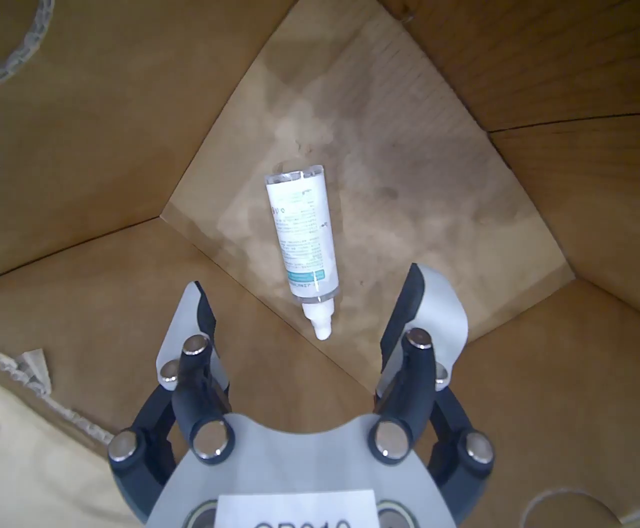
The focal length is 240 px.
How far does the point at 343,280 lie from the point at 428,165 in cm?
11.4

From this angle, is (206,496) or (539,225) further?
(539,225)

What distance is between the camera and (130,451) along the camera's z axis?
62 mm

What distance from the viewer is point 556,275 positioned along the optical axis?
0.18m

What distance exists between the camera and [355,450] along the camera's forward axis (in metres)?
0.06

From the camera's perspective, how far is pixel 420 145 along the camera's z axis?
0.16 meters

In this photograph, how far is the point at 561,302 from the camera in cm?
17.6

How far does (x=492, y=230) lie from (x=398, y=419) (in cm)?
18.1

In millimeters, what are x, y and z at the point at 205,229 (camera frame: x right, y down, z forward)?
(-92, -28, 211)

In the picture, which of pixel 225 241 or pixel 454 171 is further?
pixel 225 241

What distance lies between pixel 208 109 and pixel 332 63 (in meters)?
0.09

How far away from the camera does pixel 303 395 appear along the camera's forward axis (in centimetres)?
19.9

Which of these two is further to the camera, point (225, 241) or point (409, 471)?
point (225, 241)

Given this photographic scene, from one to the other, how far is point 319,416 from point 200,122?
0.24m

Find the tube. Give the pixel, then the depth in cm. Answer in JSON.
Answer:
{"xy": [301, 235], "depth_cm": 16.4}

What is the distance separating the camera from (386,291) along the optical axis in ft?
0.70

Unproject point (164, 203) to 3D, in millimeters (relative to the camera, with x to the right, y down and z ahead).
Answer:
(-121, -49, 198)

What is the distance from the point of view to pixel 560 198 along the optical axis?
12.8 cm
